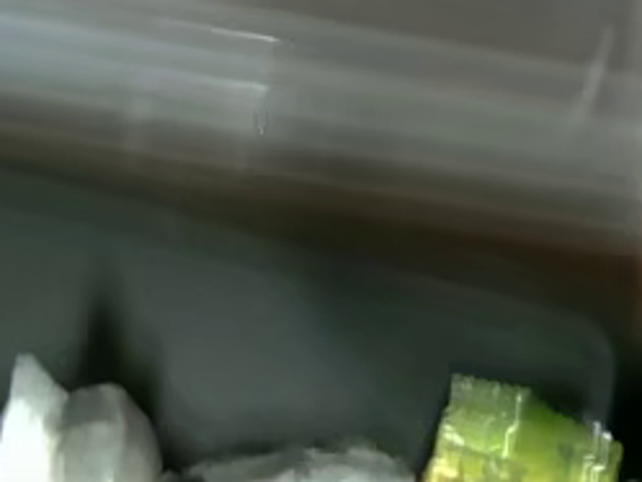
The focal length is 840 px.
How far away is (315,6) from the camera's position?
20.9 cm

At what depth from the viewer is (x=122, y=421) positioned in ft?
0.68

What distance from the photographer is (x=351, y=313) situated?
0.693 ft

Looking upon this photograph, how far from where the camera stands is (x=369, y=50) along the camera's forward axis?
0.21m

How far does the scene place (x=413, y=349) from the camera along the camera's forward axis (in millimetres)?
211

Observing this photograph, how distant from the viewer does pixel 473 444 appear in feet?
0.66

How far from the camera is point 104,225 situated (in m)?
0.21

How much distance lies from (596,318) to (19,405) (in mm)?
142

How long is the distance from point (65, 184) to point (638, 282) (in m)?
0.15

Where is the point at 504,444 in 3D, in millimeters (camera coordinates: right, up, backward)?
(45, -49, -200)

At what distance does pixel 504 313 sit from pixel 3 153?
0.13 meters

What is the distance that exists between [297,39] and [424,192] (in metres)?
0.05

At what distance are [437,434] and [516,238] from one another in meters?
0.05

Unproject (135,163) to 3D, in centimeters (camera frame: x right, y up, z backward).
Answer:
(-4.5, 1.9, -21.1)

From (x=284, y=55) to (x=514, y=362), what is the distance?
96 millimetres

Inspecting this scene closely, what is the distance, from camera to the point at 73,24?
21.0cm

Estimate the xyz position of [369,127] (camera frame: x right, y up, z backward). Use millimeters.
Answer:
(13, 28, -209)

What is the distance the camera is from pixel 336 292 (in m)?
0.21
